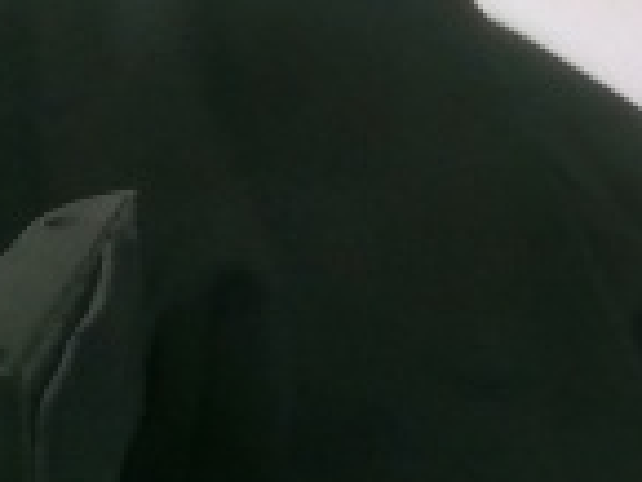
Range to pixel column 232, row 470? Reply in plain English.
Close to 171mm.
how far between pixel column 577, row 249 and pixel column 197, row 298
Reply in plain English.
I'd say 80mm.
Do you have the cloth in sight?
yep
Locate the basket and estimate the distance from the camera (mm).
No basket in view, so I can't say.
